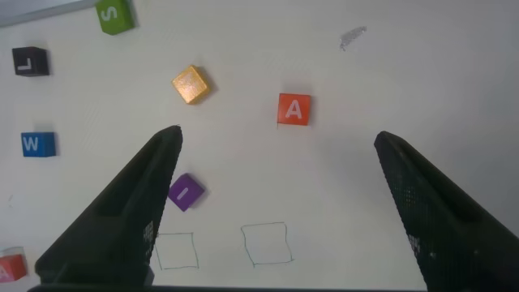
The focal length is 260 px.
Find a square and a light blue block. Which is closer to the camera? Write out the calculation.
Square: at (190, 84), depth ~ 26.9 cm
Light blue block: at (38, 142), depth ~ 30.6 cm
Comparison: 26.9 < 30.6
Closer: square
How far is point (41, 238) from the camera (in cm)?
33.9
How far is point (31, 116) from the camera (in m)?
0.321
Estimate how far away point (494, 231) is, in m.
0.074
